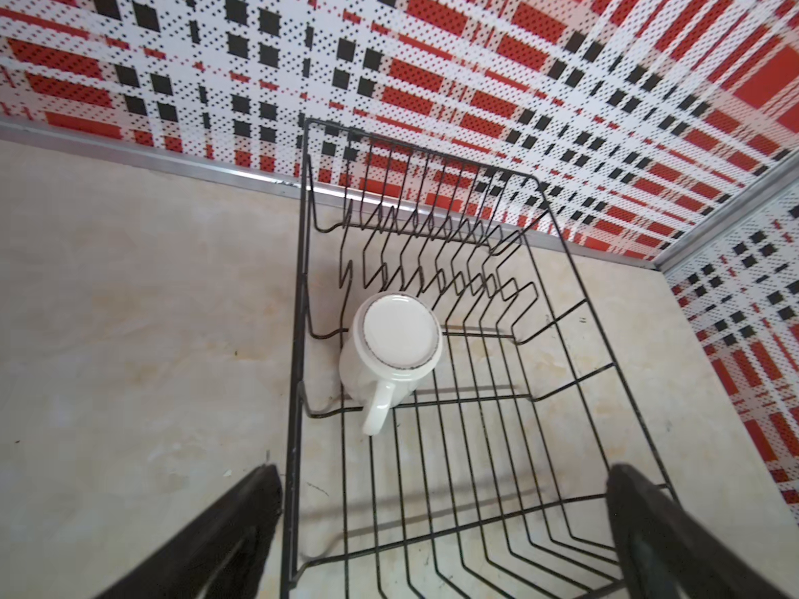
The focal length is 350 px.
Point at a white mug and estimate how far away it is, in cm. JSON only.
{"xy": [392, 348], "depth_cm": 29.2}
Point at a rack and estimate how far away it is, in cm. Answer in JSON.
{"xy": [460, 504], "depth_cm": 35.2}
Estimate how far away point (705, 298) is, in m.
0.742
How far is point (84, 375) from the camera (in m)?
0.287
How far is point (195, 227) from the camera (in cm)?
39.1
